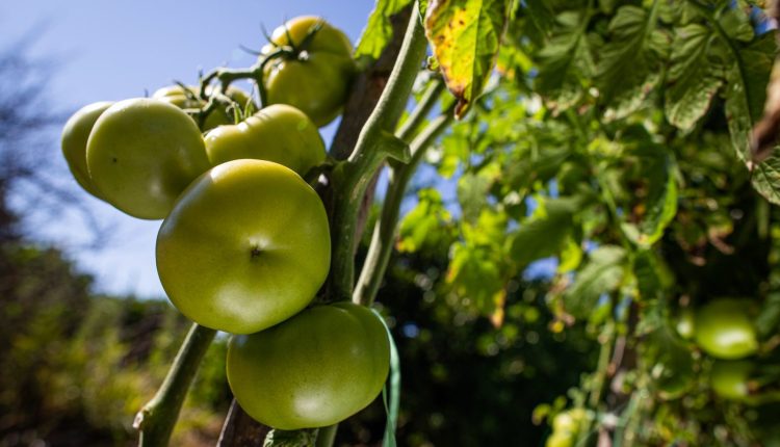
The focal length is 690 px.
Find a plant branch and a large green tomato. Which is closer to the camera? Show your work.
Plant branch: pixel (371, 157), depth ≈ 31.2 cm
Large green tomato: pixel (244, 246), depth ≈ 27.8 cm
Compare the depths: 27.8 < 31.2
Answer: large green tomato
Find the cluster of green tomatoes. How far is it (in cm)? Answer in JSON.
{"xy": [247, 222], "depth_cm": 27.7}
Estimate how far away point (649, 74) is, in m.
0.400
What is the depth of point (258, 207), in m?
0.277
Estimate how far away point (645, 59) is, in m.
0.399
